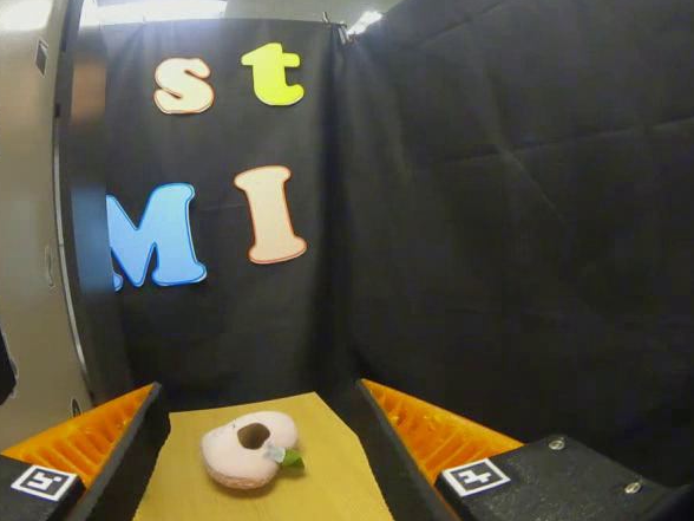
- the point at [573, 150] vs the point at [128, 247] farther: the point at [128, 247]
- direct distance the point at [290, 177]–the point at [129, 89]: 24 inches
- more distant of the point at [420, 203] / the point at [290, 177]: the point at [290, 177]
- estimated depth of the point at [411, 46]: 36 inches
